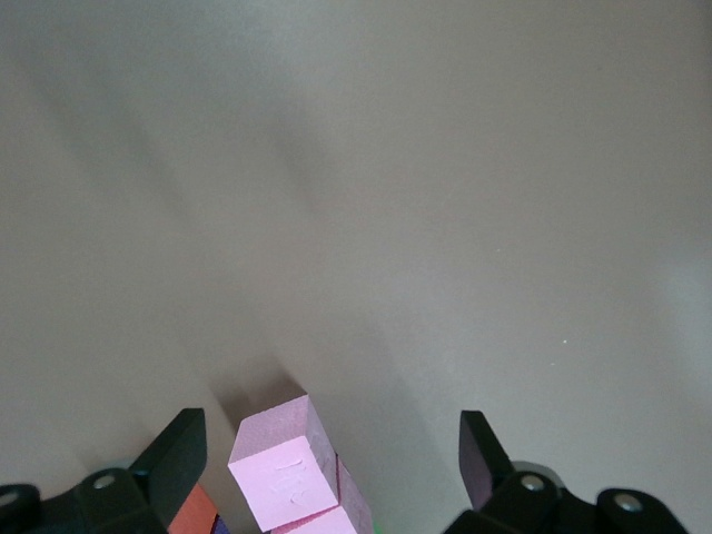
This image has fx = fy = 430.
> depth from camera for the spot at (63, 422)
Roughly 34.1 centimetres.
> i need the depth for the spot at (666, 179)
Around 34.1 centimetres.
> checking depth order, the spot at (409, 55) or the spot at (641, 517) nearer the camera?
The spot at (641, 517).
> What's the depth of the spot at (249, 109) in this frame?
About 30.4 centimetres.
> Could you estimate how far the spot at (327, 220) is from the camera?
The spot at (327, 220) sits about 32.5 centimetres away.
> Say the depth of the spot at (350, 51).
The camera is 30.1 centimetres from the spot at (350, 51).
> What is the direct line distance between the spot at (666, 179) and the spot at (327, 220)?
Around 27.2 centimetres.
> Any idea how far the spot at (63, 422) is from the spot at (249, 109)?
I get 28.6 centimetres.
